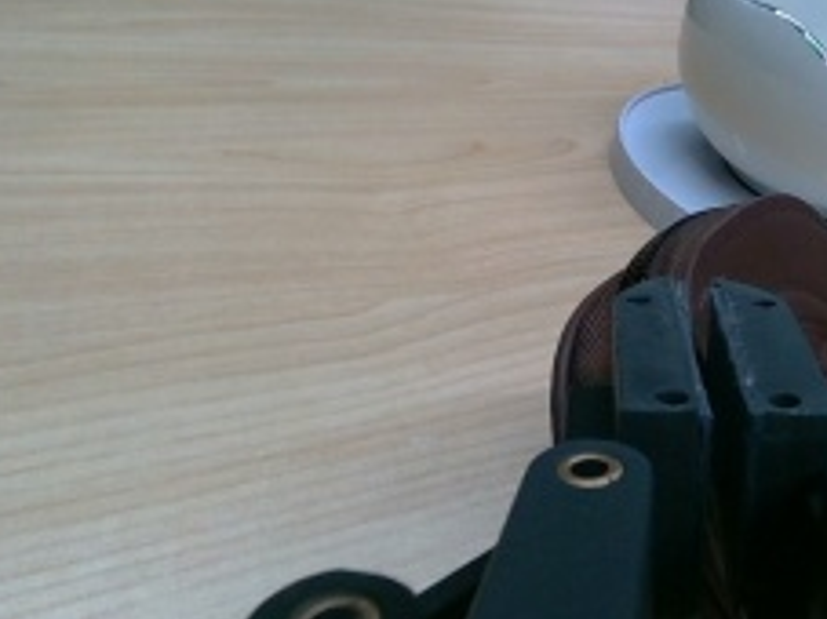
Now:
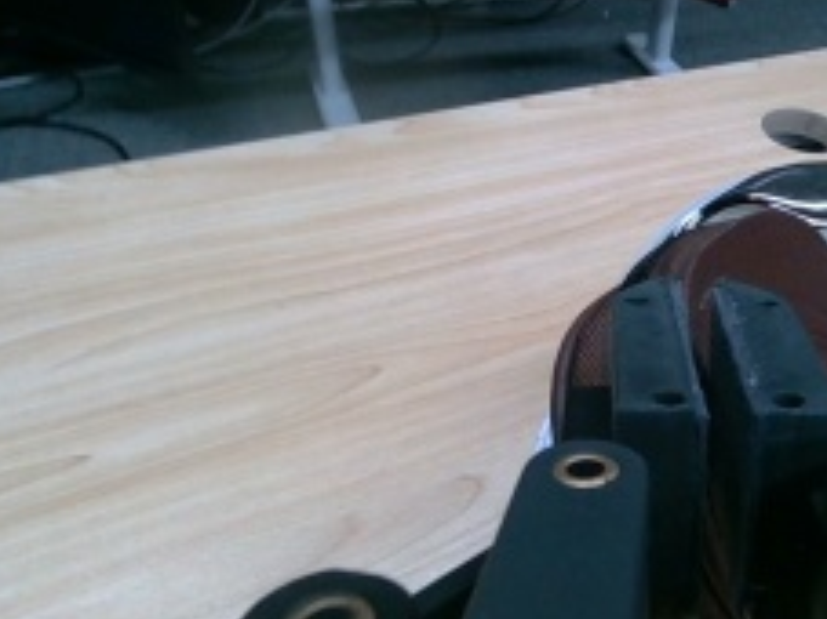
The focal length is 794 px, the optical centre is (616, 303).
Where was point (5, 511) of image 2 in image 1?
[211, 94]
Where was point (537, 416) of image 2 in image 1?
[609, 121]
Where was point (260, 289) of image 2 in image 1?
[384, 27]
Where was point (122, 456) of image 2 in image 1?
[294, 85]
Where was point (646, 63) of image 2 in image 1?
hidden
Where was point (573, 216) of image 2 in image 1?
[625, 35]
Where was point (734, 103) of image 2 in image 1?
hidden
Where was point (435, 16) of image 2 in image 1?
hidden
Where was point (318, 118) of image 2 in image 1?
hidden
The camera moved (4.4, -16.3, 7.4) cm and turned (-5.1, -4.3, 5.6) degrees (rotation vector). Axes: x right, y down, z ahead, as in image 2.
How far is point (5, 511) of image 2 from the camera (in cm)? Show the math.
Same point in image 1: (211, 94)
Lens distortion: small
Corrected for the turn = (211, 94) rotated by (5.1, 4.3, -5.6) degrees = (253, 63)
Shift in y = 63 − 511 = -448 px
Pixels from centre = 63 − 303 = -240 px
Depth = (focal length × move down − pixels from centre × move ahead) ÷ shift = (794 × (-16.3) − (-240) × 7.4) ÷ (-448) = (-12942.2 − (-1776)) ÷ (-448) = -11166.2 ÷ (-448) = 24.9 cm
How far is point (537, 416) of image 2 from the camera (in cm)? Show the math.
Same point in image 1: (609, 121)
Lens distortion: small
Corrected for the turn = (609, 121) rotated by (5.1, 4.3, -5.6) degrees = (647, 43)
Shift in y = 43 − 416 = -373 px
Pixels from centre = 43 − 303 = -260 px
Depth = (focal length × move down − pixels from centre × move ahead) ÷ shift = (794 × (-16.3) − (-260) × 7.4) ÷ (-373) = (-12942.2 − (-1924)) ÷ (-373) = -11018.2 ÷ (-373) = 29.5 cm
